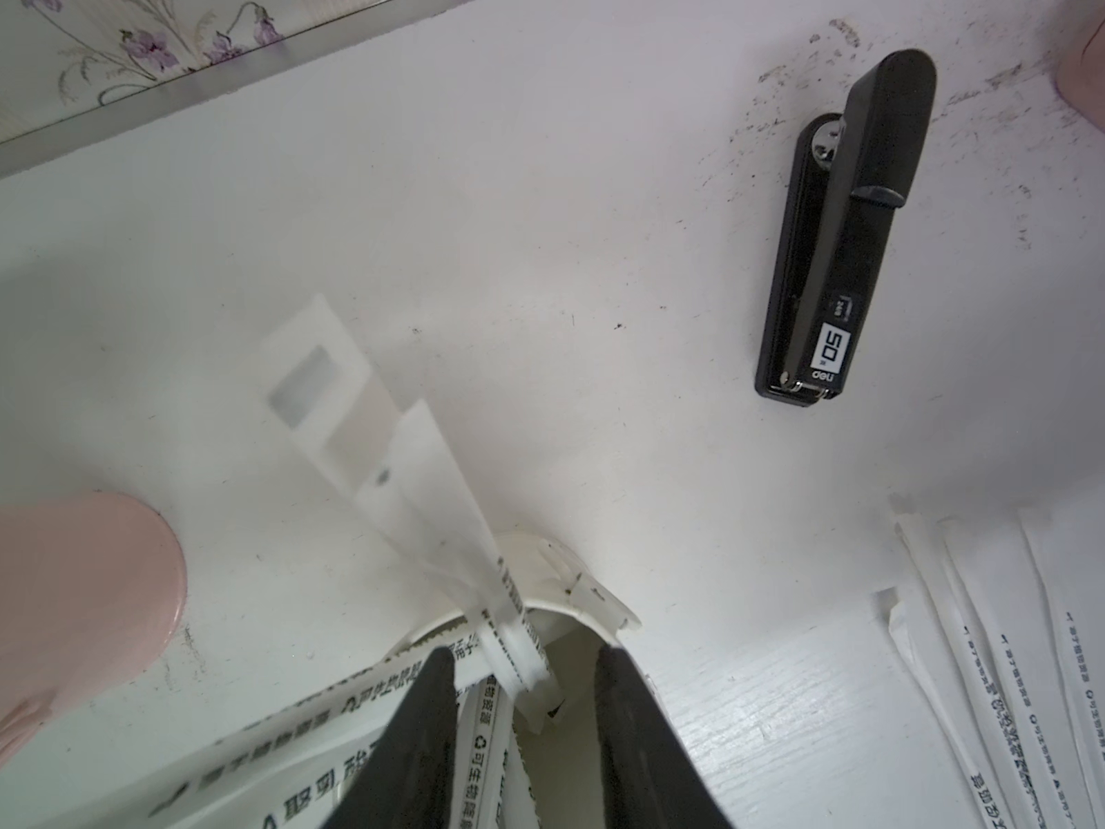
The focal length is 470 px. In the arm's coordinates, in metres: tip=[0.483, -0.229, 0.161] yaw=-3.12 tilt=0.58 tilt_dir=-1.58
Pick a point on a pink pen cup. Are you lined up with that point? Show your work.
Pink pen cup: at (25, 595)
Spot straight below the gripper: (531, 545)
Gap right in the image: about -0.182 m
Gap up in the image: about -0.003 m
Image right, in the arm's axes = (cos(yaw), sin(yaw)) = (cos(-3.12), sin(-3.12)) = (-1.000, -0.022)
Image up, in the arm's axes = (-sin(yaw), cos(yaw)) = (0.022, -1.000)
Move = gap right * image right + gap up * image up = -0.182 * (-1.000, -0.022) + (-0.003) * (0.022, -1.000) = (0.182, 0.007) m
New position = tip + move = (0.483, -0.229) + (0.182, 0.007) = (0.665, -0.222) m
Length of the move = sqrt(0.182^2 + 0.007^2) = 0.182 m
Lined up (within 0.02 m)? 0.182 >= 0.02, so no
